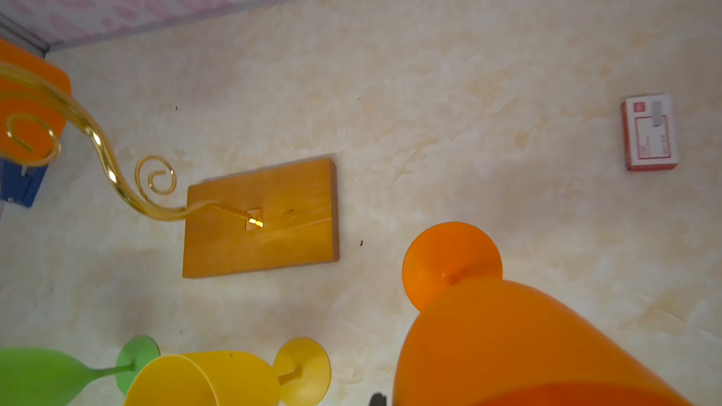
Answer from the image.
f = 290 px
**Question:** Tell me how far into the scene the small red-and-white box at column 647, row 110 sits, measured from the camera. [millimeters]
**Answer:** 299

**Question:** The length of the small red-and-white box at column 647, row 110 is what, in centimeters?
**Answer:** 7.5

